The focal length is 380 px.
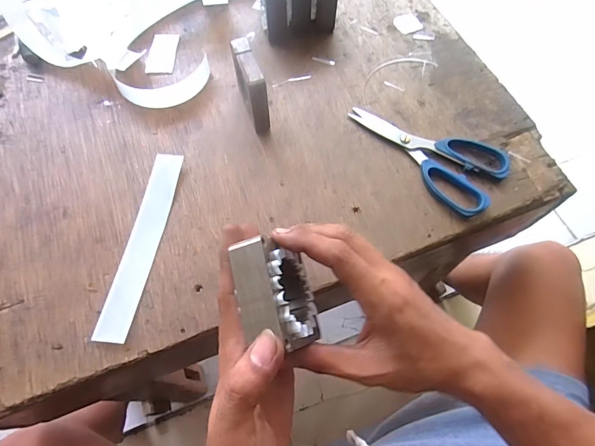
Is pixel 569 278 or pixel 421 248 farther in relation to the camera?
pixel 569 278

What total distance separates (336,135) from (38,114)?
1.164ft

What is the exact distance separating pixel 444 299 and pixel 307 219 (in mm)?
583

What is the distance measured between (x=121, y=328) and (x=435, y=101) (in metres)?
0.421

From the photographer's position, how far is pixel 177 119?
44.9 cm

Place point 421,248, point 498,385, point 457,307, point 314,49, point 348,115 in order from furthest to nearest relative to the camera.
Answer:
point 457,307 → point 314,49 → point 348,115 → point 421,248 → point 498,385

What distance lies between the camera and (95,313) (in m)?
0.357

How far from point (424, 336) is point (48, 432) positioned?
436 mm

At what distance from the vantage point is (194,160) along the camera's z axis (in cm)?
42.4

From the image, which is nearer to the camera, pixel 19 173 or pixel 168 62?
pixel 19 173

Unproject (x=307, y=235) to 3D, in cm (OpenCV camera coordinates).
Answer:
(0.7, 0.8, 25.6)

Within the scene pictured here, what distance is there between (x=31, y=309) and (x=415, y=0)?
1.976 feet

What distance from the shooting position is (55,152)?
42.7 centimetres

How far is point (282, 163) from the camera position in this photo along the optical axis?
422 millimetres

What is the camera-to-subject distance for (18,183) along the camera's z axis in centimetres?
41.1

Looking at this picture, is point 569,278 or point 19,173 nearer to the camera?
point 19,173

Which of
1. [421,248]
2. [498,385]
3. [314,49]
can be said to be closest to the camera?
[498,385]

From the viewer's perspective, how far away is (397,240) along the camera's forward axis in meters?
0.386

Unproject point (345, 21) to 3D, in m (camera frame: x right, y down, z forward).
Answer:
(0.066, -0.278, 0.518)

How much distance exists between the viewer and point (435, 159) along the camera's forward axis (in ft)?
1.364

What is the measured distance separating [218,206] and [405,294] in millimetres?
220

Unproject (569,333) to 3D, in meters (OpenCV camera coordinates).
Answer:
(0.335, 0.135, 0.484)

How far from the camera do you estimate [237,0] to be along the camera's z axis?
21.04 inches
